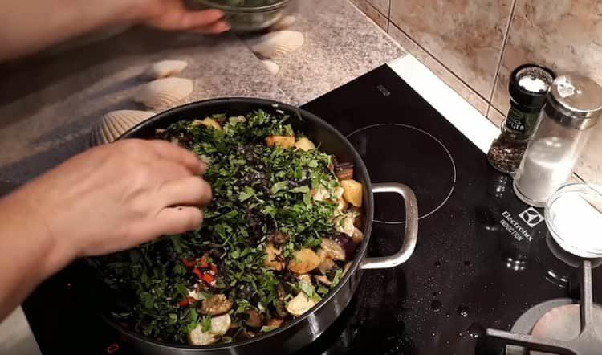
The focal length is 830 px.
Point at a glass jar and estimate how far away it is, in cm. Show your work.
Pixel: (520, 116)
Endpoints: (501, 171), (538, 65)
Size in the image = sqrt((538 - 501)^2 + (171 - 65)^2) = 112 px
True size ≈ 12.4 cm
Depth = focal length * true size / size in the image = 830 * 12.4 / 112 = 91.9 cm
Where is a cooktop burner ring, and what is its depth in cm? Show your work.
Pixel: (429, 139)
Endpoints: (380, 123), (442, 206)
Size in the image = sqrt((442 - 380)^2 + (206 - 123)^2) = 104 px
True size ≈ 12.1 cm
Depth = focal length * true size / size in the image = 830 * 12.1 / 104 = 96.6 cm
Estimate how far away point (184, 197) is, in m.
0.773
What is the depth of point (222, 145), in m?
0.937
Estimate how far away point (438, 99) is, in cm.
108.6
